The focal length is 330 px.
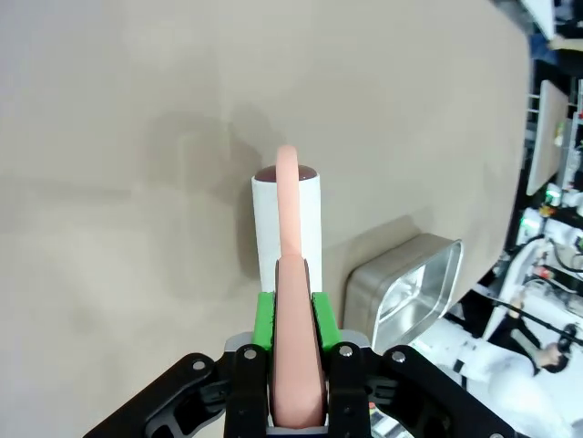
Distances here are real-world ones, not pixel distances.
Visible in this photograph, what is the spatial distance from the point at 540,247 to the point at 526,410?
2.041 m

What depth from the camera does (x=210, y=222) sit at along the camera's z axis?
0.227m

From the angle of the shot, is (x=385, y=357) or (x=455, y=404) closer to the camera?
(x=455, y=404)

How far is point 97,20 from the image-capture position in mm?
139

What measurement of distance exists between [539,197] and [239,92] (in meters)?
2.131

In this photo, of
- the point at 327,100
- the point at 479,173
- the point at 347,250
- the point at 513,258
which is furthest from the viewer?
the point at 513,258

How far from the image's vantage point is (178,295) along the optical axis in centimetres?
22.7

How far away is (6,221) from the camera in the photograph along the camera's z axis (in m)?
0.140

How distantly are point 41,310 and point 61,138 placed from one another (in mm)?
108

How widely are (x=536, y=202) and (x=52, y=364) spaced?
7.130 ft

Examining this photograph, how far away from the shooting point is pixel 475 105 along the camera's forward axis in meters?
0.432

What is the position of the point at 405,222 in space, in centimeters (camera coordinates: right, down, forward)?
(14.1, -0.2, 38.8)

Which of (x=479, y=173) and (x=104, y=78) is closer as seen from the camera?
(x=104, y=78)

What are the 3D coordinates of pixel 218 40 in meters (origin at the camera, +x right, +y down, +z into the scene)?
(-0.046, -0.118, 0.187)

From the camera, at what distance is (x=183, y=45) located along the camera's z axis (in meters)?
0.176

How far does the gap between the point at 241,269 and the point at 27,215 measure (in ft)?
0.530

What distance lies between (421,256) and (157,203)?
28.1cm

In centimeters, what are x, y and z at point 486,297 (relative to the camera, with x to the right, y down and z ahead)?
(127.7, 47.7, 185.4)

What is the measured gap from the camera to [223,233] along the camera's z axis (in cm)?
23.6

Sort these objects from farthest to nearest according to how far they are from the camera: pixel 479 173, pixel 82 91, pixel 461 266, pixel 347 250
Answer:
pixel 461 266, pixel 479 173, pixel 347 250, pixel 82 91

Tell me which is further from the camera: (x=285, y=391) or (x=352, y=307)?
(x=352, y=307)

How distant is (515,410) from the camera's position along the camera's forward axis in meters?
0.569

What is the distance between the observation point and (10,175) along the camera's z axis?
13.5 cm
